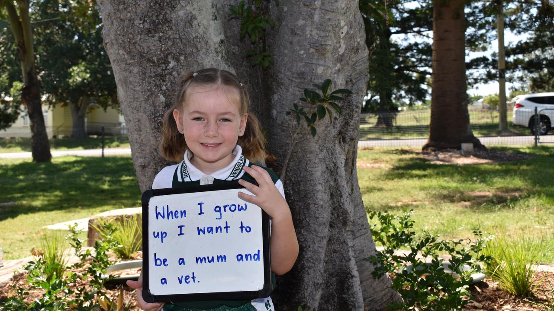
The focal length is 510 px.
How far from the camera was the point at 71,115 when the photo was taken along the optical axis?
42.2 metres

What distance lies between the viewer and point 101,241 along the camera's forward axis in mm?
4047

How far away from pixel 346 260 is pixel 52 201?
892 centimetres

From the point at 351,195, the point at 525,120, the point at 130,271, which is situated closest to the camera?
the point at 351,195

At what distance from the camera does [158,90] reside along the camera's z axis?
2742 mm

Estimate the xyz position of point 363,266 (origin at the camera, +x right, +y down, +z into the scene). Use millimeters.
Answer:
(624, 799, 3674)

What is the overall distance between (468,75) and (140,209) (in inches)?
1028

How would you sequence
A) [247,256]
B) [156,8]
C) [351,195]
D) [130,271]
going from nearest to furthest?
[247,256] < [156,8] < [351,195] < [130,271]

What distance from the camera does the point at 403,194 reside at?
9.17 m

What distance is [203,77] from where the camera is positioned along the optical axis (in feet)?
7.13

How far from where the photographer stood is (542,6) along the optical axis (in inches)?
426

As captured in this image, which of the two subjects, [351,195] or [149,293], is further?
[351,195]

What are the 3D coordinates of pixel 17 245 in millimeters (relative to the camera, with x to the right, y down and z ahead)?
(-3468, 1200, 6824)

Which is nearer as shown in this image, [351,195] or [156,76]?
[156,76]

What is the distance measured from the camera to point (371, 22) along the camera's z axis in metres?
4.15

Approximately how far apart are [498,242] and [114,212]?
4.42 m

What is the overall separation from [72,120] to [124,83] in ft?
111

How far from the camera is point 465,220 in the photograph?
263 inches

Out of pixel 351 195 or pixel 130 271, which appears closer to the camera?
pixel 351 195

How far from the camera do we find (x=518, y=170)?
10898 mm

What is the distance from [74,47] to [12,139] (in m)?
8.77

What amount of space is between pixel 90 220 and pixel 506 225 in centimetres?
498

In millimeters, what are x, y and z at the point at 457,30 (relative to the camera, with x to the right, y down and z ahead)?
(4874, -3388, 13805)
